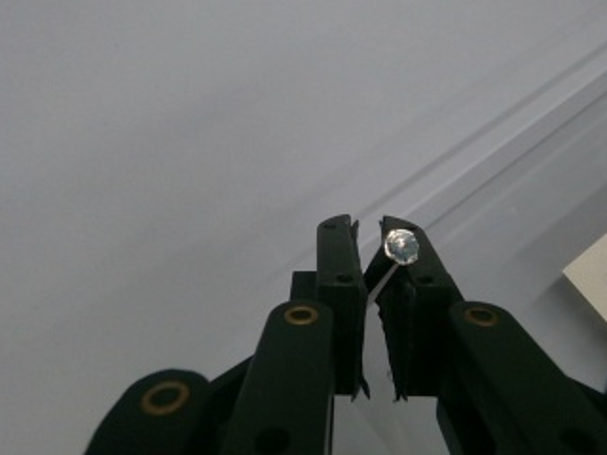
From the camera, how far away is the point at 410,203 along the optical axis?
167mm

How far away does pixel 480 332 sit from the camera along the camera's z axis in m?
0.07

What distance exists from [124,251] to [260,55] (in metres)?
0.11

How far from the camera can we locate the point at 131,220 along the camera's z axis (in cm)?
16.5

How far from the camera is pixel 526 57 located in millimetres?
201

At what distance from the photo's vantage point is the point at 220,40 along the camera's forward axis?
8.15 inches

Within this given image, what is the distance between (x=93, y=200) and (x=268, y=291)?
81 millimetres

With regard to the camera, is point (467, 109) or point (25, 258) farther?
point (467, 109)

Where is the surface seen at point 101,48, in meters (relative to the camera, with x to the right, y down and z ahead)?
(-0.098, -0.087, 0.205)

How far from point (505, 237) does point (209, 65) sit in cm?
15.6

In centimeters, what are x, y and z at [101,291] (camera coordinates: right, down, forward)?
(-7.3, 2.3, 15.3)

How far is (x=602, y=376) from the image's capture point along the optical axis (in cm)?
12.8

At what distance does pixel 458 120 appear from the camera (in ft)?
0.61

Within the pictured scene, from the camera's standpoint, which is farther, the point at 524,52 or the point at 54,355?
the point at 524,52

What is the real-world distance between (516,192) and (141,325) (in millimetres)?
157

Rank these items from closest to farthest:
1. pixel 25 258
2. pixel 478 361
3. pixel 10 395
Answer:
pixel 478 361
pixel 10 395
pixel 25 258

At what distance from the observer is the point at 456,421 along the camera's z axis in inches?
2.70

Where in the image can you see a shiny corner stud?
(403, 249)
